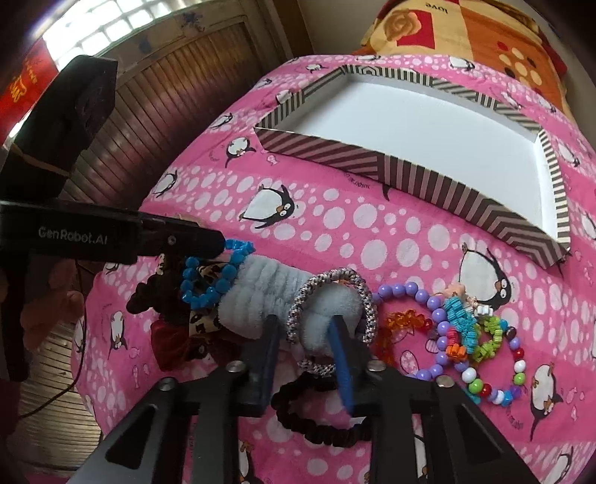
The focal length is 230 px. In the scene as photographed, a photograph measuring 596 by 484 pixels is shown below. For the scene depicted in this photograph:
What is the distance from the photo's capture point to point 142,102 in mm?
283

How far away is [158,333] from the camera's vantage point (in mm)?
158

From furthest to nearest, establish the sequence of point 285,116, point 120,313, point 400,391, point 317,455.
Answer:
point 285,116 > point 120,313 > point 317,455 > point 400,391

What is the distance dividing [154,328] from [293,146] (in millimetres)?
215

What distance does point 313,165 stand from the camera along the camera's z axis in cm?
21.4

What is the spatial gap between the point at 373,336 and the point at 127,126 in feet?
1.662

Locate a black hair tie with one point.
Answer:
[316,414]

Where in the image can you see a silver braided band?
(331,298)

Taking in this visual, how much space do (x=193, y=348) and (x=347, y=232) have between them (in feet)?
0.490

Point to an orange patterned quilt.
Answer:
[465, 29]

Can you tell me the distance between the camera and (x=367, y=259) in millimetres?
157

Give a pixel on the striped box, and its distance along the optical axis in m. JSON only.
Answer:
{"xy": [409, 171], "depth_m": 0.149}

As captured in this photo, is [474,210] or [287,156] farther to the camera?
[287,156]

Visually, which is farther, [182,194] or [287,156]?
[182,194]

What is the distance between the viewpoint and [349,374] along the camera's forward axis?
73mm

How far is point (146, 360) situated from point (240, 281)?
0.139 meters

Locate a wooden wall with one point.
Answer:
(155, 85)

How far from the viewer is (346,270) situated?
122 millimetres

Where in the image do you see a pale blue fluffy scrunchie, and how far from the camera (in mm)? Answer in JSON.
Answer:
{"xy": [268, 288], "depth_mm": 124}

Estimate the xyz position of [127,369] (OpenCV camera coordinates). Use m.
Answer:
(-0.174, 0.106, 0.165)

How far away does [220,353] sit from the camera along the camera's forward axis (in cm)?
14.2

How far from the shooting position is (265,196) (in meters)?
0.210

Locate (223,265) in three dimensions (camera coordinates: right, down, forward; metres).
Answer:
(-0.048, 0.001, 0.137)
